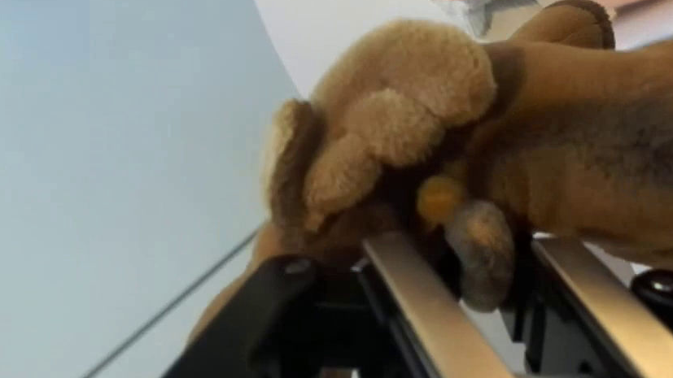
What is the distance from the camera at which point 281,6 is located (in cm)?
69.8

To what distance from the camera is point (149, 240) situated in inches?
38.99

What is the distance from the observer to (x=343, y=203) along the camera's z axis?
13.0 centimetres

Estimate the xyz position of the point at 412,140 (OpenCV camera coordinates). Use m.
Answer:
(0.016, -0.010, 0.123)

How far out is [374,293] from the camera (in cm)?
11.3

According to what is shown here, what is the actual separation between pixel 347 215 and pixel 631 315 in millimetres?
62

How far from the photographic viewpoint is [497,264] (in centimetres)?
12.2

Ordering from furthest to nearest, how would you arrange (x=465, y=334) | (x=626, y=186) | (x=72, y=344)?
1. (x=72, y=344)
2. (x=626, y=186)
3. (x=465, y=334)

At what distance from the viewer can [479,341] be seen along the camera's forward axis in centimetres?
9.3

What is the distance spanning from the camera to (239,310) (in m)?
0.106

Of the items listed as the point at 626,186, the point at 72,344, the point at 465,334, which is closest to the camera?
the point at 465,334

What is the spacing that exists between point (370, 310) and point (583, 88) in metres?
0.066

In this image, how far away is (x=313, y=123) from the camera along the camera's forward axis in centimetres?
13.4

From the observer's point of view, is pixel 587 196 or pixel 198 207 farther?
pixel 198 207

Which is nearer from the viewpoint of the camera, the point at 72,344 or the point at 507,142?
the point at 507,142

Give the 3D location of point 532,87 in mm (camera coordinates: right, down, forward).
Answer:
(43, -22, 128)

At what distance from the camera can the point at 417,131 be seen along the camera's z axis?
122 millimetres

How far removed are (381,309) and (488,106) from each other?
5.3 centimetres

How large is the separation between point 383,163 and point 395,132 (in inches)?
0.41

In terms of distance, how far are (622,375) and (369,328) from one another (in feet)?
0.142

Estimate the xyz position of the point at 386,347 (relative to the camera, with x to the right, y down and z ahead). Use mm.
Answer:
(9, 29, 111)

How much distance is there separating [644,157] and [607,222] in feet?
0.052

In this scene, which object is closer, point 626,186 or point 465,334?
point 465,334
